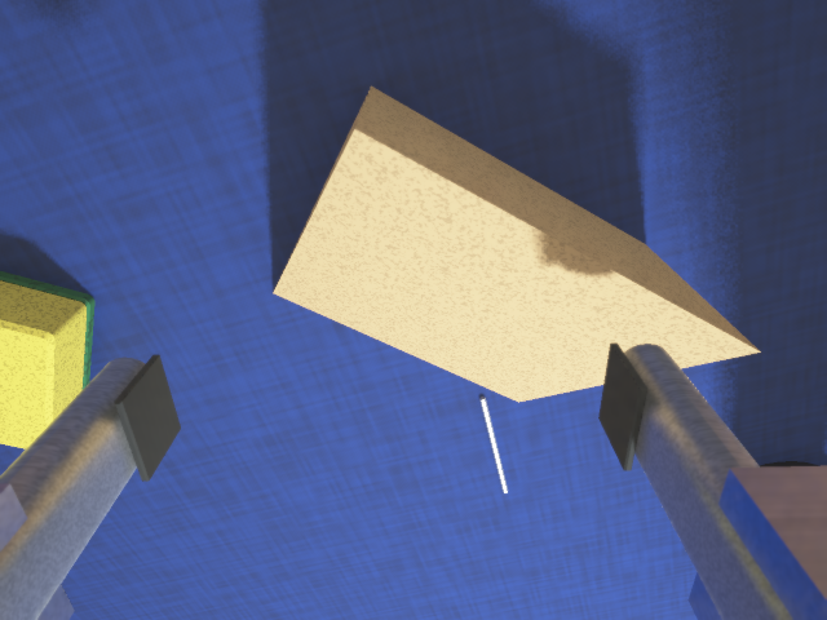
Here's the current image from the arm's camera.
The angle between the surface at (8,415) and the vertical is 90 deg.
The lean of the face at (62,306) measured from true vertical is 0 deg.
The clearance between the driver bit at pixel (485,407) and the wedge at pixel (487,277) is 0.5 cm.
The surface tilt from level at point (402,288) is 41 deg.
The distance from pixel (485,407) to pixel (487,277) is 12.0 cm.
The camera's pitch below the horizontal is 61 deg.
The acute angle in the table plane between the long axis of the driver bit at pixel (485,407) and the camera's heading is 12 deg.
